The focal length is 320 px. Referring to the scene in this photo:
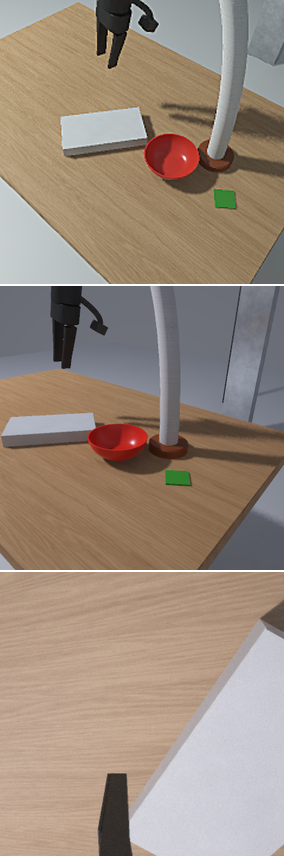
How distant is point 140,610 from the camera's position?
224 millimetres

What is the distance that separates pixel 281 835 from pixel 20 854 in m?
0.282

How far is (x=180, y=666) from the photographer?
0.237m

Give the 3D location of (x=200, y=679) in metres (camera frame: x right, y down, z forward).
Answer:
(0.044, -0.026, 0.239)

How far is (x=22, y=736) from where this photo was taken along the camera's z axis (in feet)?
0.966

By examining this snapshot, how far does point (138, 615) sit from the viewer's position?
0.226 meters

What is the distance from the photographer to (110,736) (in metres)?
0.277

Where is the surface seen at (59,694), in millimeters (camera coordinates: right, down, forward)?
(-69, -17, 267)

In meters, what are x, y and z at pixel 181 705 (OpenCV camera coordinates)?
(0.030, -0.007, 0.251)

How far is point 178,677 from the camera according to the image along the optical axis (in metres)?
0.241

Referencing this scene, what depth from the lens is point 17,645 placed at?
0.832 ft

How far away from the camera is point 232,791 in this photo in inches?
9.59

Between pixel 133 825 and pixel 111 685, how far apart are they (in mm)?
121

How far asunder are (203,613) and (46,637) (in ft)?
0.391

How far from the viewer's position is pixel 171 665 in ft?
0.781

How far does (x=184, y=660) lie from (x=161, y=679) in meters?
0.022
